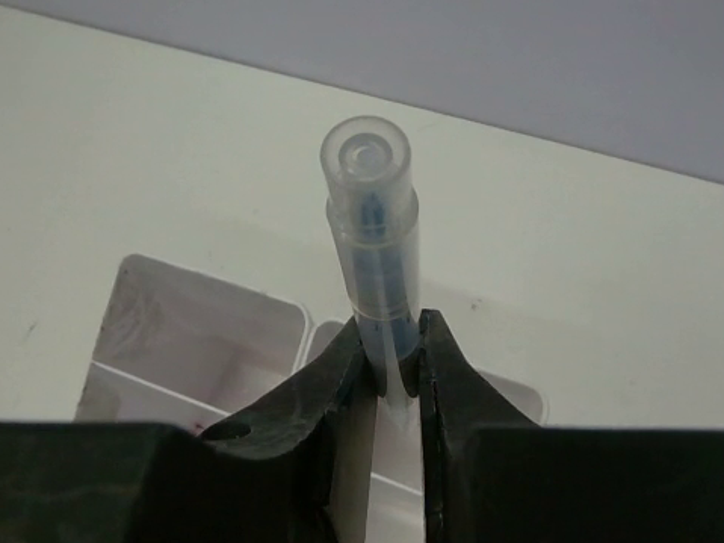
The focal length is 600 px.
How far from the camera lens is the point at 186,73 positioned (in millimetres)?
514

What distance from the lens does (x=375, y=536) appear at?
0.321 metres

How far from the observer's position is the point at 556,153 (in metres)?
0.419

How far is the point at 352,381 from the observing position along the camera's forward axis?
10.0 cm

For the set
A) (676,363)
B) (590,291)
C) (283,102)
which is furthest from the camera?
(283,102)

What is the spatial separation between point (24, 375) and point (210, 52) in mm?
292

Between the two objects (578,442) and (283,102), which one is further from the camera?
(283,102)

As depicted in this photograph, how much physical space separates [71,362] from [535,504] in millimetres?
422

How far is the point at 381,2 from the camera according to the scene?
38.4 cm

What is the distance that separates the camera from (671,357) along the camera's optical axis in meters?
0.338

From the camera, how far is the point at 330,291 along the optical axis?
39.6 cm

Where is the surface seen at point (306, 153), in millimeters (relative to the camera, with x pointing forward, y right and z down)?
(453, -42, -90)

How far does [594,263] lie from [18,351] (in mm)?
382

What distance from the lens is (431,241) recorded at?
401mm

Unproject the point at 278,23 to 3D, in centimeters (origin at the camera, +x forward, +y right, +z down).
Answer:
(44.7, -6.2, -18.7)

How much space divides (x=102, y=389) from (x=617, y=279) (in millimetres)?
297

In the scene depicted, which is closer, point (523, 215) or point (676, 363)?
point (676, 363)

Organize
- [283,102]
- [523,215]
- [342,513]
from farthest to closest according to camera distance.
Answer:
[283,102], [523,215], [342,513]

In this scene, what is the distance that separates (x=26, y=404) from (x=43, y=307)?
6.7 centimetres

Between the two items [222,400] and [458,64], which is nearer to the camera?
[222,400]

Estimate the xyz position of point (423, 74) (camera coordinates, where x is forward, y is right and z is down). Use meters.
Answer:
(0.425, 0.045, -0.143)

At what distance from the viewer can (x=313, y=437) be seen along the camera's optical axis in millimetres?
74

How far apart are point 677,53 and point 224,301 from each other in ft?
0.922
